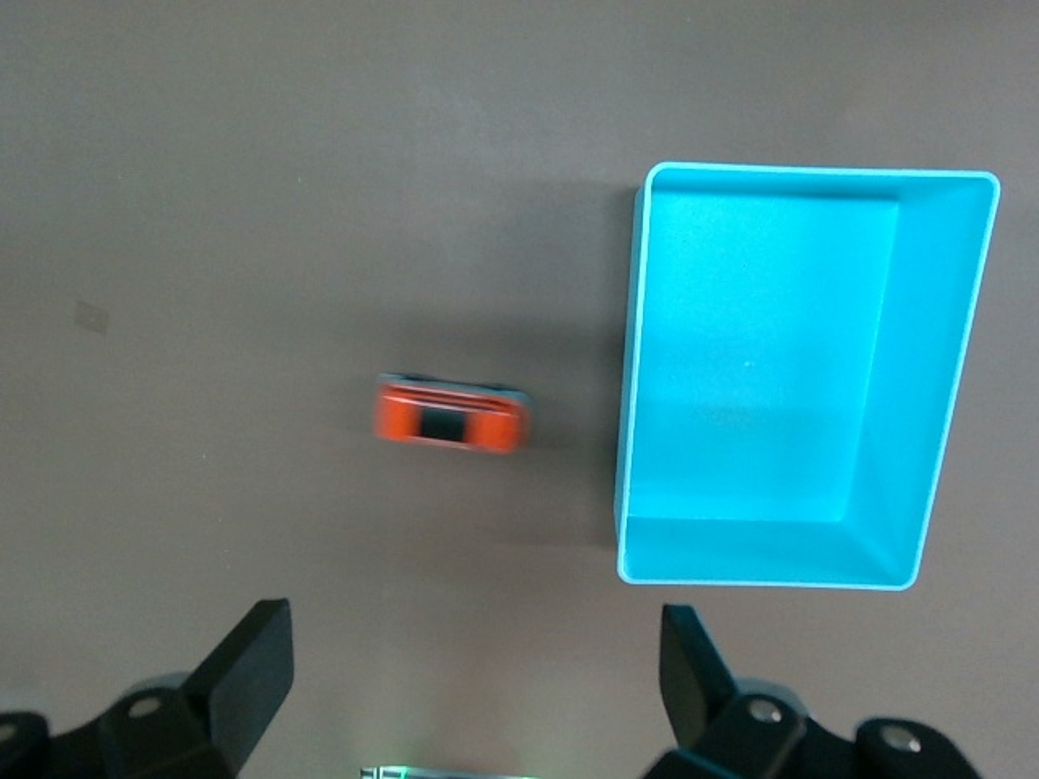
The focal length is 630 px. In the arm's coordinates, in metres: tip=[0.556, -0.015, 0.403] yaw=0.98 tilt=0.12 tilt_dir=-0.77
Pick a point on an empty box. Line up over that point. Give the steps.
Empty box: at (629, 377)
Going straight down, the gripper lands at: (515, 354)
Gap right in the picture ≈ 0.091 m
Gap up in the picture ≈ -0.008 m
Picture right, in the arm's axes = (cos(yaw), sin(yaw)) = (cos(0.98), sin(0.98)) = (0.557, 0.830)
Picture up, in the arm's axes = (-sin(yaw), cos(yaw)) = (-0.830, 0.557)
Move = gap right × picture right + gap up × picture up = 0.091 × (0.557, 0.830) + (-0.008) × (-0.830, 0.557) = (0.057, 0.071) m
Target = tip + move = (0.556, -0.015) + (0.057, 0.071) = (0.613, 0.056) m
Length of the move = √(0.057² + 0.071²) = 0.091 m
Lined up before moving (within 0.02 m)? 0.091 ≥ 0.02, so no
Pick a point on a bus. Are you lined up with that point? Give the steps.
Bus: at (452, 417)
Going straight down, the gripper lands at: (515, 354)
Gap right in the picture ≈ -0.054 m
Gap up in the picture ≈ -0.046 m
Picture right, in the arm's axes = (cos(yaw), sin(yaw)) = (cos(0.98), sin(0.98)) = (0.557, 0.830)
Picture up, in the arm's axes = (-sin(yaw), cos(yaw)) = (-0.830, 0.557)
Move = gap right × picture right + gap up × picture up = -0.054 × (0.557, 0.830) + (-0.046) × (-0.830, 0.557) = (0.008, -0.070) m
Target = tip + move = (0.556, -0.015) + (0.008, -0.070) = (0.564, -0.085) m
Length of the move = √(0.008² + (-0.070)²) = 0.070 m
Lined up (within 0.02 m)? 0.070 ≥ 0.02, so no
